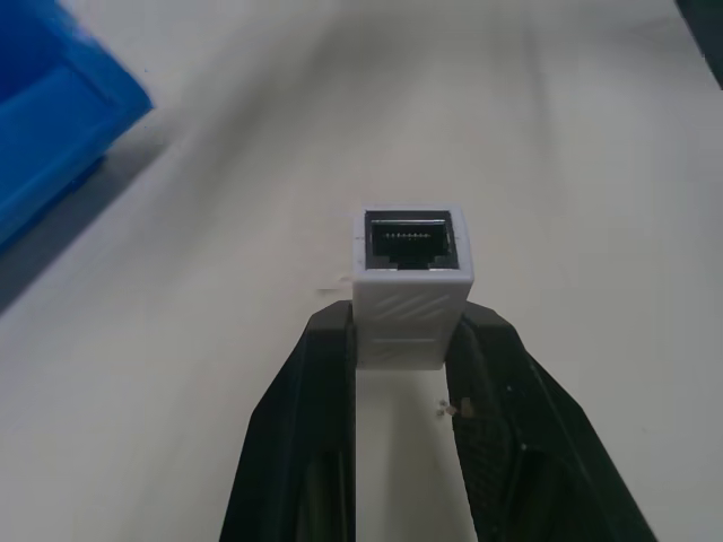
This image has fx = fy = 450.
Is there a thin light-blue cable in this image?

No.

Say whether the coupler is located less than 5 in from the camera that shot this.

Yes.

